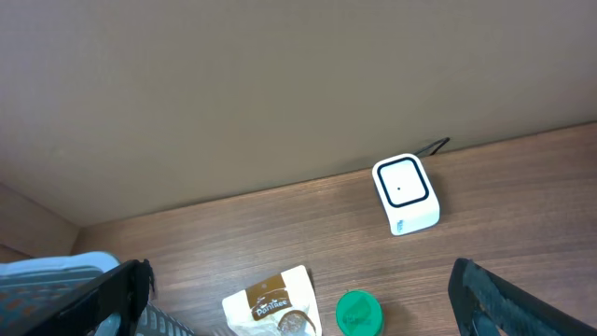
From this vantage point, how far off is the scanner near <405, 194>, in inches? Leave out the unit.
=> 21
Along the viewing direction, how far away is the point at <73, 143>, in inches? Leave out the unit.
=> 23
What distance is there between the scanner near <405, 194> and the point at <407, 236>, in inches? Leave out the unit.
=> 3
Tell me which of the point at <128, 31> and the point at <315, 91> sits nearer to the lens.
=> point at <128, 31>
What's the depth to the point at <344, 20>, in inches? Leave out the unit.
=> 17
